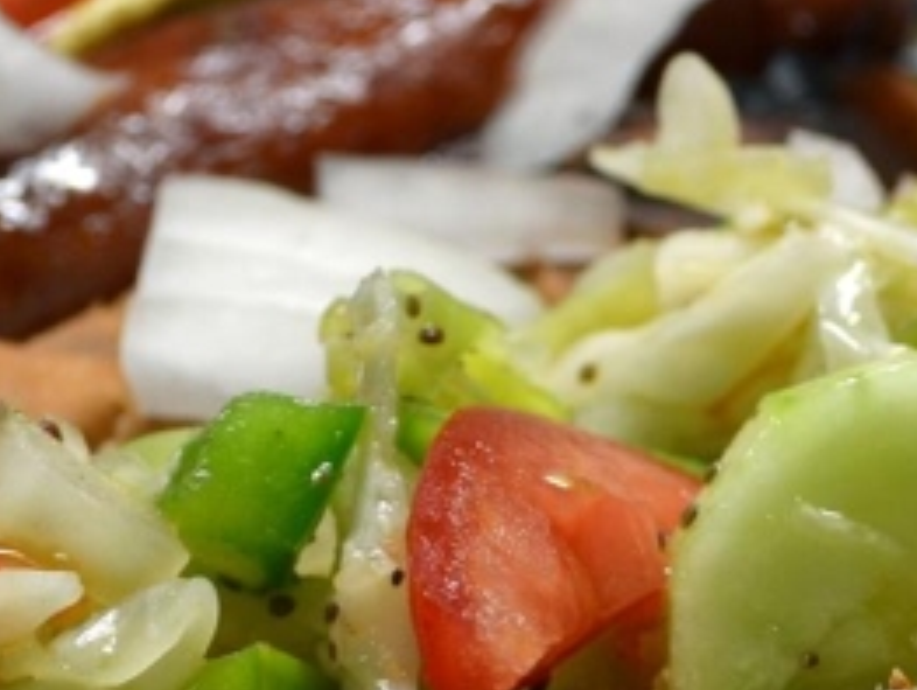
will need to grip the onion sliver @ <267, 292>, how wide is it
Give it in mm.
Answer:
16 millimeters
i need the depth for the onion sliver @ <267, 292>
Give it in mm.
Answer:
285 millimeters
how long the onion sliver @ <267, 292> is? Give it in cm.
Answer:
2.9 centimeters
